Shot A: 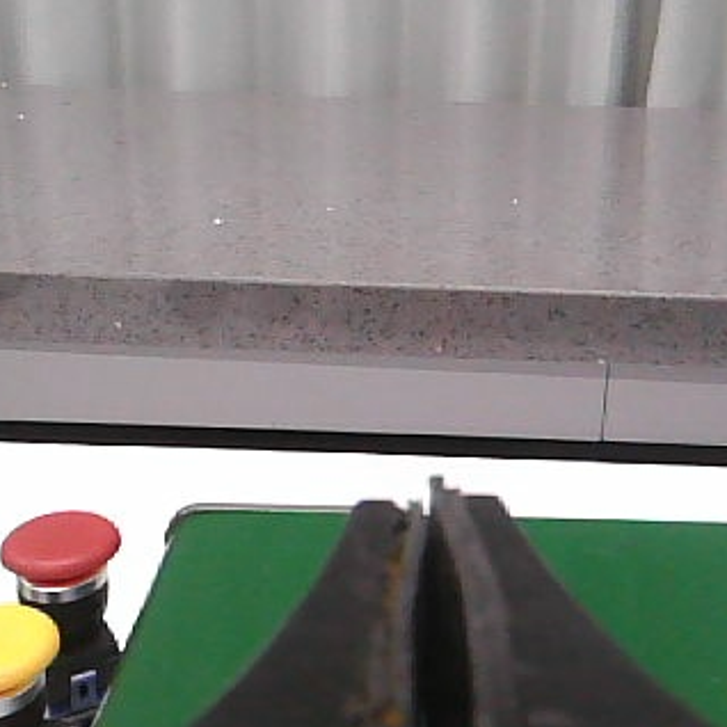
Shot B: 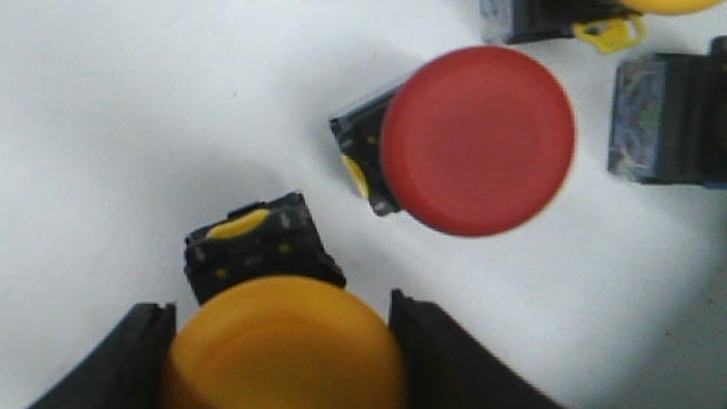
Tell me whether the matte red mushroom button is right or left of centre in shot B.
Right.
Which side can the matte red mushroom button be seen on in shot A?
Left.
